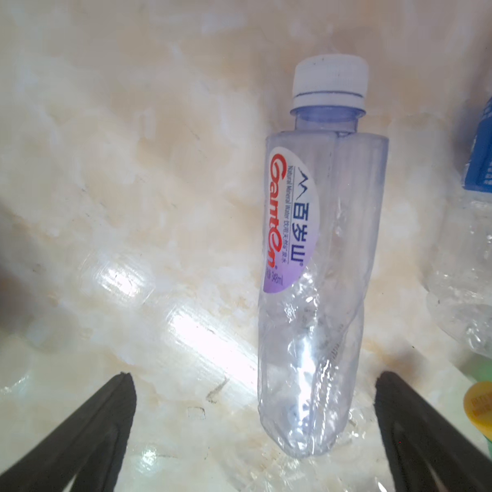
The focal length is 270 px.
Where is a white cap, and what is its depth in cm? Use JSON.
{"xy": [330, 83], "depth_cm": 11.7}
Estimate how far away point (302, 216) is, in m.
0.12
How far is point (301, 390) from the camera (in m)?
0.14
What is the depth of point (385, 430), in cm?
9.1
